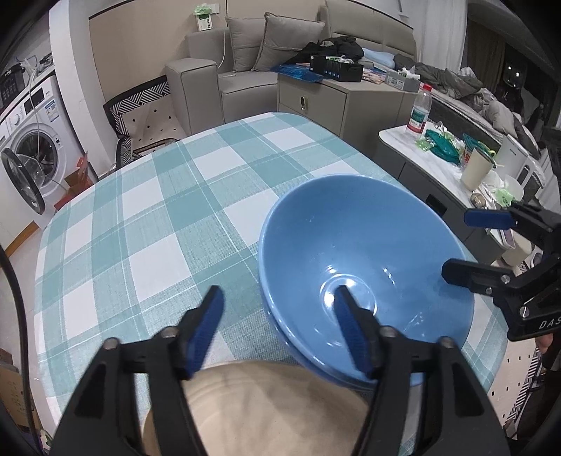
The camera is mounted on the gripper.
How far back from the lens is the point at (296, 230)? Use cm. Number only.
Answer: 16.8
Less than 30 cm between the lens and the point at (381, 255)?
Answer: yes
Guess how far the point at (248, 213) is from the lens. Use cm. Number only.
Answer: 28.0
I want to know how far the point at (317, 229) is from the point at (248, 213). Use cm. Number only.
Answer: 12.2
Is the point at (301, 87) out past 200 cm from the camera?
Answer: no
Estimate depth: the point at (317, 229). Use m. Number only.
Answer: 0.185
